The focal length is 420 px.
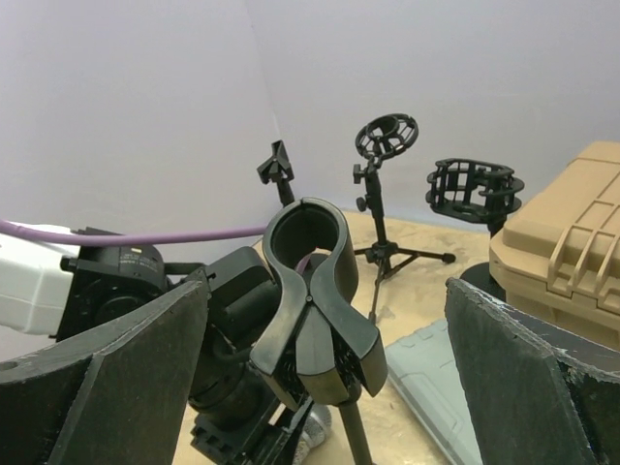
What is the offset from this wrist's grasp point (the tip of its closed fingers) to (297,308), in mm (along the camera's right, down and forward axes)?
(-9, 5, 34)

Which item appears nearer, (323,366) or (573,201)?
(323,366)

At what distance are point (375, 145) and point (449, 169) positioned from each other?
14.4 cm

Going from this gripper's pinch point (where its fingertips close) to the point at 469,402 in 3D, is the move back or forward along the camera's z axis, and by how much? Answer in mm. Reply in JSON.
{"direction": "back", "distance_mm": 27}

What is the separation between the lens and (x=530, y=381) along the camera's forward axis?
0.279ft

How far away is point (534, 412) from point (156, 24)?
0.801m

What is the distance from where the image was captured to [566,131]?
59.2 centimetres

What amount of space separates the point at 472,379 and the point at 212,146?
78.8 centimetres

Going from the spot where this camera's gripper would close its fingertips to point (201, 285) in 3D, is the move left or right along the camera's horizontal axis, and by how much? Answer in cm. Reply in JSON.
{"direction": "left", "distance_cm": 4.0}

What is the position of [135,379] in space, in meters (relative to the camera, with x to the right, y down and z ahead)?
(-0.038, 0.032, 0.093)

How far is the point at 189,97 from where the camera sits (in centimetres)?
78.4

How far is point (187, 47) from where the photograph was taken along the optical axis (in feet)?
2.514

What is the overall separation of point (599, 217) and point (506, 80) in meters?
0.344

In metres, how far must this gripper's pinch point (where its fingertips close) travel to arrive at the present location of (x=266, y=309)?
0.186

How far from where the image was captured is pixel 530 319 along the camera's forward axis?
103 mm

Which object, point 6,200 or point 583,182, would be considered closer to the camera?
point 583,182

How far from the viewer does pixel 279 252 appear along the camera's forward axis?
0.220 metres

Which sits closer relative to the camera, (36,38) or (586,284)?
(586,284)

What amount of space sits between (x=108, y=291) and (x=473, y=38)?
59.6cm

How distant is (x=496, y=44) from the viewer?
59.3 centimetres

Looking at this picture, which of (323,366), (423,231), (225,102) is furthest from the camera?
(225,102)

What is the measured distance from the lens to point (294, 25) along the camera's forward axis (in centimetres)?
79.6

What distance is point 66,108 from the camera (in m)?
0.636

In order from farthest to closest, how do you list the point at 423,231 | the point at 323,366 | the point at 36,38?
the point at 423,231
the point at 36,38
the point at 323,366

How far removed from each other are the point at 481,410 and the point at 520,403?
2.5 centimetres

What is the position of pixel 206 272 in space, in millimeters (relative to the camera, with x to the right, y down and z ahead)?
(-82, 32, 340)

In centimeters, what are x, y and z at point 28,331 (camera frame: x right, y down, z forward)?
(-17.4, 6.1, 26.3)
